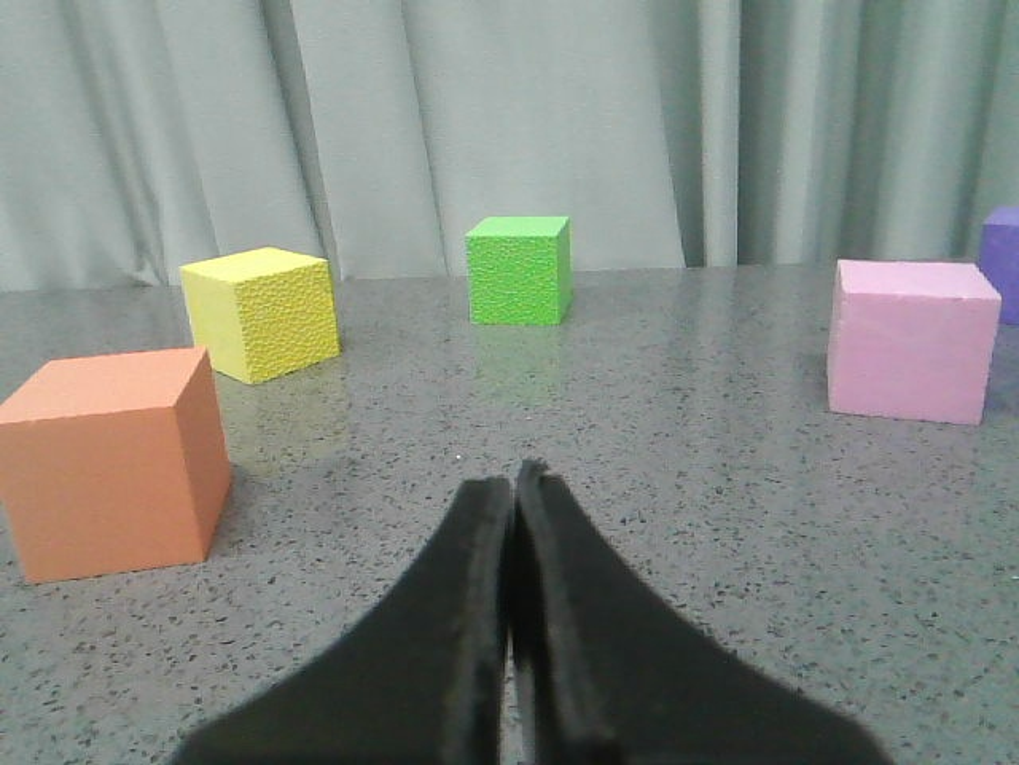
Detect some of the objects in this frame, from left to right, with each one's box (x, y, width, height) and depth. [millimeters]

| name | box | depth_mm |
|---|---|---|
| orange cube | [0, 347, 231, 235] | 265 |
| white curtain | [0, 0, 1019, 290] | 633 |
| yellow cube | [180, 247, 161, 137] | 437 |
| green cube | [467, 217, 105, 108] | 504 |
| pink cube | [828, 260, 173, 164] | 351 |

